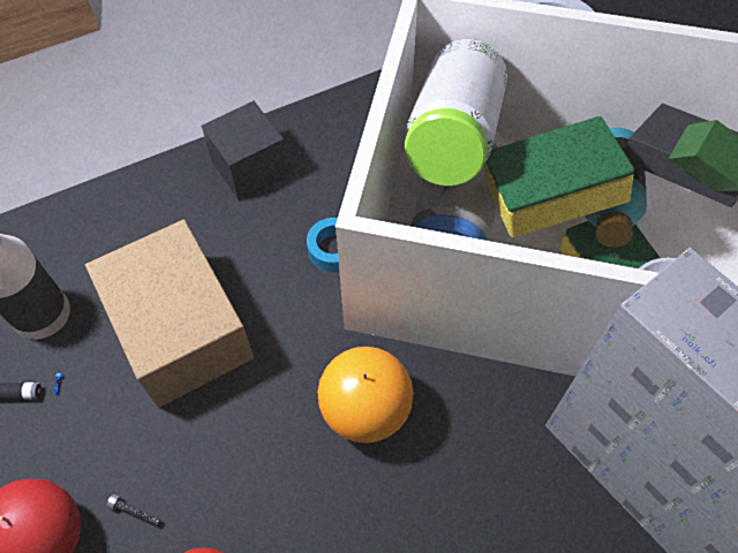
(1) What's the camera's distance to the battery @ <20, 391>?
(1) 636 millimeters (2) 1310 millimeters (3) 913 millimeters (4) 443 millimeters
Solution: 1
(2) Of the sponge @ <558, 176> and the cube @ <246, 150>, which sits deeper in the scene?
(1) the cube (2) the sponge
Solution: 1
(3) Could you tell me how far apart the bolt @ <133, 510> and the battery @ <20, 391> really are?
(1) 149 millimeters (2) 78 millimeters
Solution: 1
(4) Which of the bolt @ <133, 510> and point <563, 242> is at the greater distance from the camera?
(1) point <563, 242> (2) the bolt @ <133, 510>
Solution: 1
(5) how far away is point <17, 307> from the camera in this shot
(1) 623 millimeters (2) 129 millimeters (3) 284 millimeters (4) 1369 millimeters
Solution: 1
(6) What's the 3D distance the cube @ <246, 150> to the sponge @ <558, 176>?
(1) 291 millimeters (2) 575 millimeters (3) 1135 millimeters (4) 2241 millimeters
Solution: 1
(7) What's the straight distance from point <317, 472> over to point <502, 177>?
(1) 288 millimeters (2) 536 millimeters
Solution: 1
